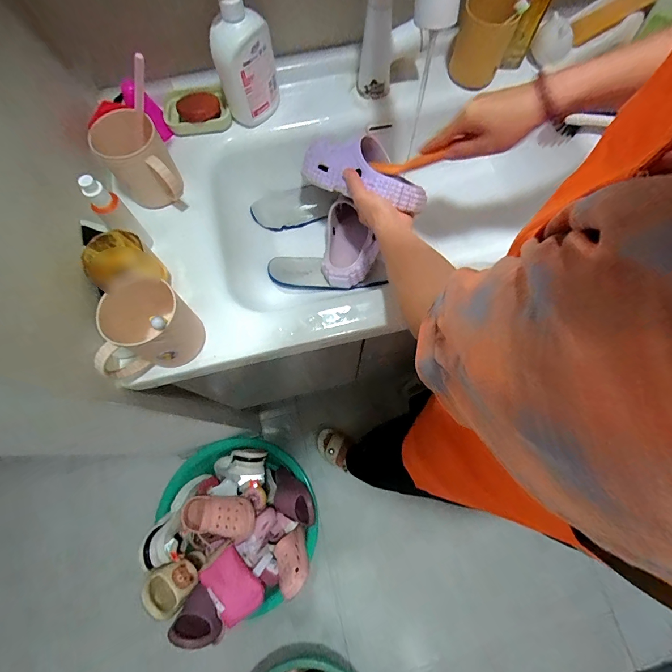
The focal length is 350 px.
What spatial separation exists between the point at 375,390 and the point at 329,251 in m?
0.53

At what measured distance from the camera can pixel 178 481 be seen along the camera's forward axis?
1014 millimetres

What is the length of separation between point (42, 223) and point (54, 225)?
0.70 inches

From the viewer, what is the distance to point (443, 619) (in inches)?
47.92

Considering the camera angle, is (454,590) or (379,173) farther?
(454,590)

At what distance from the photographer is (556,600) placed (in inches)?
49.16

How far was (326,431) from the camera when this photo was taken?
4.013 ft

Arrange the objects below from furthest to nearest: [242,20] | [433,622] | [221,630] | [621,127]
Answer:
[433,622]
[221,630]
[242,20]
[621,127]

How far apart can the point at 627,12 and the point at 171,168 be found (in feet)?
2.33

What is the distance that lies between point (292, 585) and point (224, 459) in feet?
1.30

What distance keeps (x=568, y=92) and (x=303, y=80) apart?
391mm

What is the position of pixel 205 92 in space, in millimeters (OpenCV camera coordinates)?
(-205, -382, 549)

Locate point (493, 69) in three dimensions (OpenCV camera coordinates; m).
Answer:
(0.258, -0.435, 0.573)

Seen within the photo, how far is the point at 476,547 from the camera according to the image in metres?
1.30

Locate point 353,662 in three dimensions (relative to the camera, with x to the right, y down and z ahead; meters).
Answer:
(0.056, 1.049, 1.127)

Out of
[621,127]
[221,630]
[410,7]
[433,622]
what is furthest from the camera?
[433,622]

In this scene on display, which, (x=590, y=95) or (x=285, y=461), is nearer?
(x=590, y=95)

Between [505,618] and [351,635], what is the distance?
54.9 centimetres

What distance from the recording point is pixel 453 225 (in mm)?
646

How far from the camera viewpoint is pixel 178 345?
1.593 feet

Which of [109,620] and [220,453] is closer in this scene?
[220,453]

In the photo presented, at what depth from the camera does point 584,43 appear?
55.7 centimetres

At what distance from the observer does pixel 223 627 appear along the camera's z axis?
34.86 inches
